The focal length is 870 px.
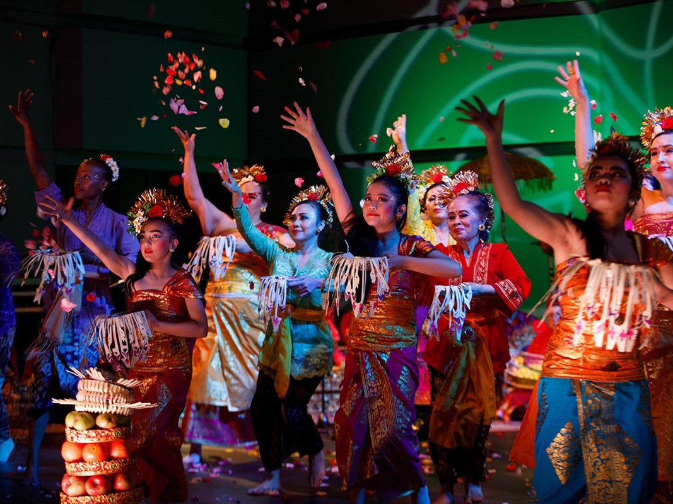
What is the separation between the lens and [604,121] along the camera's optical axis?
22.9 feet

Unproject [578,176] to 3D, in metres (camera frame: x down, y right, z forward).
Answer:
(-0.60, 1.92, 6.92)

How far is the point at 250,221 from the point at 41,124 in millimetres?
3235

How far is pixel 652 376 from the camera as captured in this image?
406 cm

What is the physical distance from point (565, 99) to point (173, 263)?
3.97 meters

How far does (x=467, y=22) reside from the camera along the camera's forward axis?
7.22 m

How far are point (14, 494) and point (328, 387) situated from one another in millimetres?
2593

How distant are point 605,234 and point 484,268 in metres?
1.63

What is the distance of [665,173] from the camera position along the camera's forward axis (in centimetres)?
421

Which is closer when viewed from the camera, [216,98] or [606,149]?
[606,149]

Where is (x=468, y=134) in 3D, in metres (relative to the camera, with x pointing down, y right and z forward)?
(-0.99, 1.12, 7.38)

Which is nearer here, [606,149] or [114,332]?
[606,149]

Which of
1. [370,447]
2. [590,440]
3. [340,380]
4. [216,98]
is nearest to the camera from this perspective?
[590,440]

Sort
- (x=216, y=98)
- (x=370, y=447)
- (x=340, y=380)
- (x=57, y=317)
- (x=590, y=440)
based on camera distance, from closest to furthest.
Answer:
(x=590, y=440)
(x=370, y=447)
(x=57, y=317)
(x=340, y=380)
(x=216, y=98)

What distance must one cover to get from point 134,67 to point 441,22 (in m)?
2.63

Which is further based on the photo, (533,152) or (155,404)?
(533,152)

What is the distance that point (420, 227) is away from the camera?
5955 mm

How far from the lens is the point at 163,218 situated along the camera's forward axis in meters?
4.22

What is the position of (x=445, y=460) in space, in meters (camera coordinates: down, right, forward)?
(1.04, 0.54, 4.33)

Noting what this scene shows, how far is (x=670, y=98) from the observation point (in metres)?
6.78

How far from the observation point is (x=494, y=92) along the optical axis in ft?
23.8

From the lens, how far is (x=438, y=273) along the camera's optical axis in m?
3.79

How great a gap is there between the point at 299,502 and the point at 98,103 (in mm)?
4253
